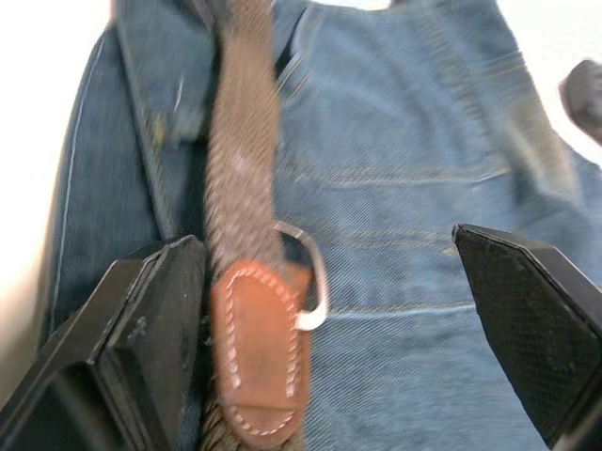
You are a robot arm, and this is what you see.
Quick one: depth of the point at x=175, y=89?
It's 14.1 cm away.
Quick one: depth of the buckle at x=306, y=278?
It's 13.4 cm away.
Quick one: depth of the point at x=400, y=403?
It's 13.5 cm away.
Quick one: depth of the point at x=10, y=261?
It's 10.4 cm away.
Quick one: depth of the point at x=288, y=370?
It's 9.8 cm away.
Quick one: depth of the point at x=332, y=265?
It's 14.5 cm away.
